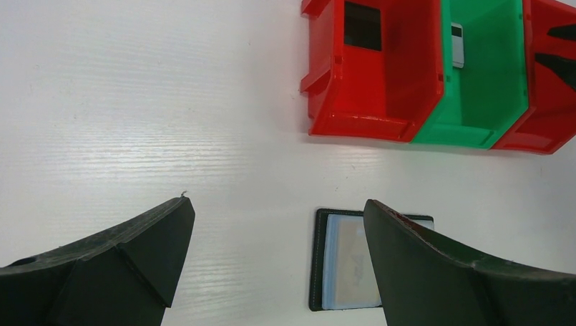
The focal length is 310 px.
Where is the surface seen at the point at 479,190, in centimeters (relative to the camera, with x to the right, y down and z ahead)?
(25.2, 3.6, 40.6)

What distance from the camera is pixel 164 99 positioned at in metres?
0.284

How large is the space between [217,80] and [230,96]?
2.0 centimetres

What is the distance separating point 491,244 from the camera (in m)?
0.404

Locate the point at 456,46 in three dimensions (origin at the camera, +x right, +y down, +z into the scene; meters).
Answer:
(0.223, -0.154, 0.410)

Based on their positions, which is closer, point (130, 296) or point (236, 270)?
point (130, 296)

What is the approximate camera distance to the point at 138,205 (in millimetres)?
268

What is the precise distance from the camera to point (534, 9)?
378 mm

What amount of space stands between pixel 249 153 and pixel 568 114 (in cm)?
41.9

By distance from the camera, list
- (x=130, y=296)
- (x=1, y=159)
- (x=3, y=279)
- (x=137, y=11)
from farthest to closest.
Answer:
(x=137, y=11), (x=1, y=159), (x=130, y=296), (x=3, y=279)

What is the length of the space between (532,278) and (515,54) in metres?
0.397

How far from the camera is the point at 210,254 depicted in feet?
0.932

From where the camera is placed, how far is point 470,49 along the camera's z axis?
406 millimetres

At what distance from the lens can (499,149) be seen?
38.6 cm

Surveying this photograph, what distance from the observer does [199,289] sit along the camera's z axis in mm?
278

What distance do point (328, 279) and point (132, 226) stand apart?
0.251 meters

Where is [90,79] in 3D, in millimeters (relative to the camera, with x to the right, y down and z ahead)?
(-170, -71, 265)

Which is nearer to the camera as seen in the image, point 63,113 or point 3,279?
point 3,279

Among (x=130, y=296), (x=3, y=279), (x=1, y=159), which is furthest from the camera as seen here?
(x=1, y=159)

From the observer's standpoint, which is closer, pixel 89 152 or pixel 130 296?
pixel 130 296

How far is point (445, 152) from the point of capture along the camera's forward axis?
0.392 m

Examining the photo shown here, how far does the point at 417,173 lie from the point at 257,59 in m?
0.229
